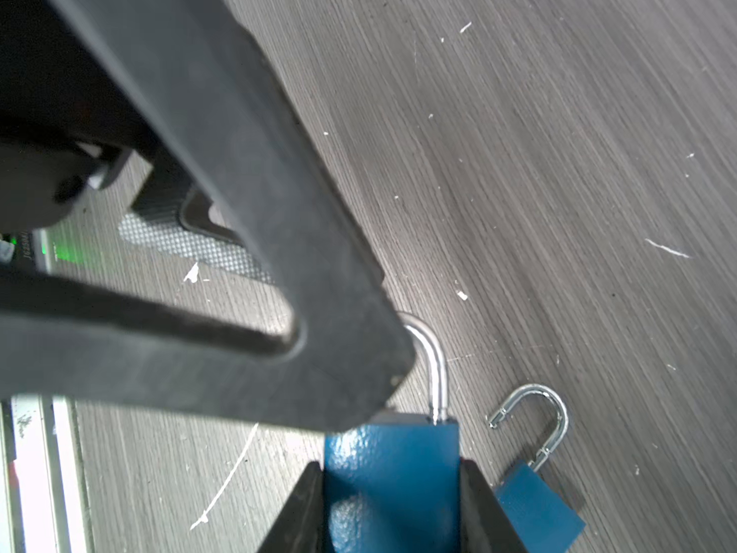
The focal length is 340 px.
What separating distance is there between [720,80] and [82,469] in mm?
457

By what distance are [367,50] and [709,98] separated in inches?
8.63

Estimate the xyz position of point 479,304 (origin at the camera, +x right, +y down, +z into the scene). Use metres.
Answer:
(0.065, 0.016, 0.194)

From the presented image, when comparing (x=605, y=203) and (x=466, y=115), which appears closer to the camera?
(x=605, y=203)

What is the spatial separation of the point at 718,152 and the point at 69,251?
432mm

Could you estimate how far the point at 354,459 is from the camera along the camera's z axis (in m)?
0.087

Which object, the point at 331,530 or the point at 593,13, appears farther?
the point at 593,13

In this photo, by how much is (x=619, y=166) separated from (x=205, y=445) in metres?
0.296

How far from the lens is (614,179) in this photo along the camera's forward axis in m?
0.194

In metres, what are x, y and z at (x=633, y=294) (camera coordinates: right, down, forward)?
(0.148, 0.010, 0.178)

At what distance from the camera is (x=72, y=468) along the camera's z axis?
0.737 ft

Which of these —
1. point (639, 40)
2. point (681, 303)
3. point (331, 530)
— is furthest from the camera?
point (639, 40)

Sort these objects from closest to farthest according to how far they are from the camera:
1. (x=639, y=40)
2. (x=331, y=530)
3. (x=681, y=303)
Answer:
(x=331, y=530) → (x=681, y=303) → (x=639, y=40)

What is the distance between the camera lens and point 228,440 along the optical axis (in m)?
0.208

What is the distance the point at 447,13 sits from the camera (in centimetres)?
24.2

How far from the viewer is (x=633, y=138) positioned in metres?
0.196

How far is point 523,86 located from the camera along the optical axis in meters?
0.218

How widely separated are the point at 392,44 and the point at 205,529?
0.317 meters

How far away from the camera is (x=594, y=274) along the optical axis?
0.606 ft

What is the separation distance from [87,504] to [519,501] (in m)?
0.257

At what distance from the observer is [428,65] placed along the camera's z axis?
236 mm

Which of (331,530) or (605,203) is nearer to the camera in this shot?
(331,530)

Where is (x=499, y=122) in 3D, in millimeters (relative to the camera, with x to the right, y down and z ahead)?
(85, -93, 216)
